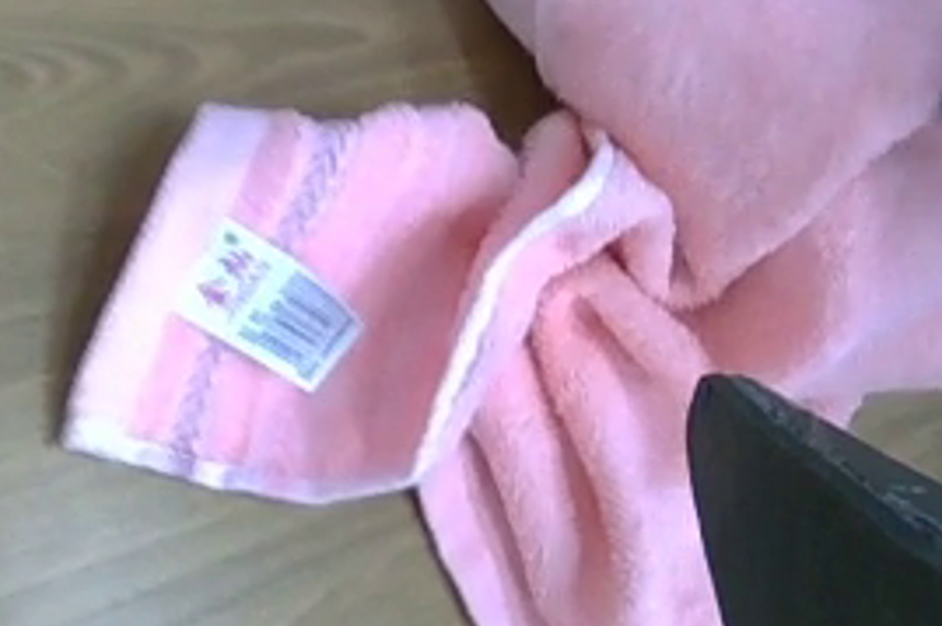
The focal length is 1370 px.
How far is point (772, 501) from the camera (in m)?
0.12
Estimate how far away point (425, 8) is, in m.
0.43
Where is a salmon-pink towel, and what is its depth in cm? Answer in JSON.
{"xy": [758, 194], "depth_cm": 37.5}
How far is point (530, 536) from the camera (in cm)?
38.9
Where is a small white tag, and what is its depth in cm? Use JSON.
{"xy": [250, 292], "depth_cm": 34.7}
